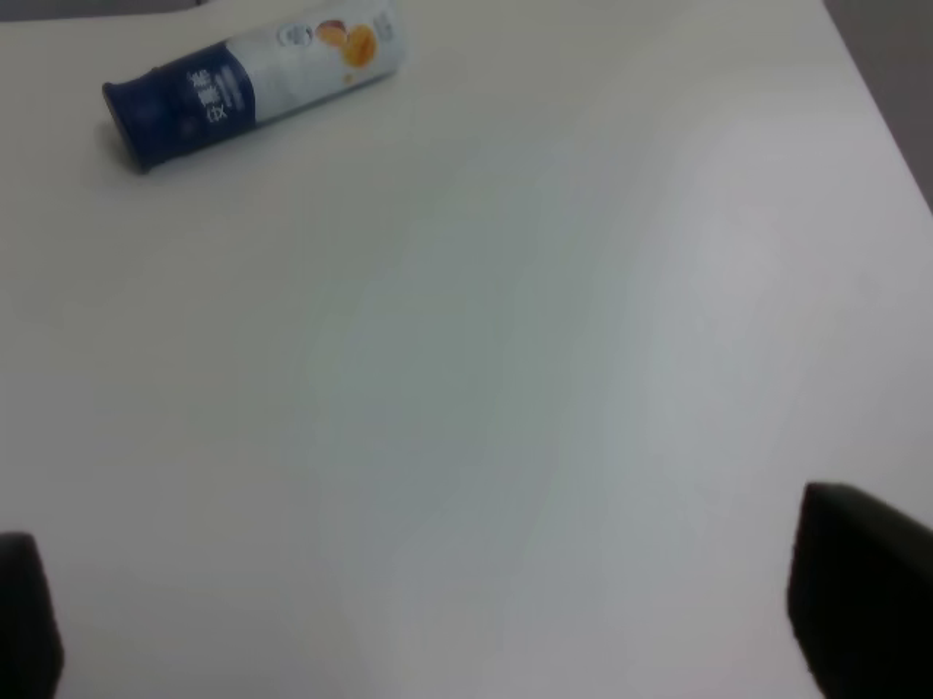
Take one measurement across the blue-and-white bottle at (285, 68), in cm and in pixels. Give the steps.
True span ≈ 17.2 cm
Edge pixels: (119, 130), (401, 26)
Apparent span = √((401 - 119)² + (130 - 26)²) = 301 px
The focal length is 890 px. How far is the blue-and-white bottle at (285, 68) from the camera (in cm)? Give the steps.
Depth = focal length · true span / apparent span = 890 · 17.2 / 301 = 50.9 cm
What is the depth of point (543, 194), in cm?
51.1
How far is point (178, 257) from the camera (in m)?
0.48
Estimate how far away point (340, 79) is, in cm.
53.0
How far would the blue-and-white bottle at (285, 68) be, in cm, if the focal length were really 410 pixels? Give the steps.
Depth = focal length · true span / apparent span = 410 · 17.2 / 301 = 23.4 cm
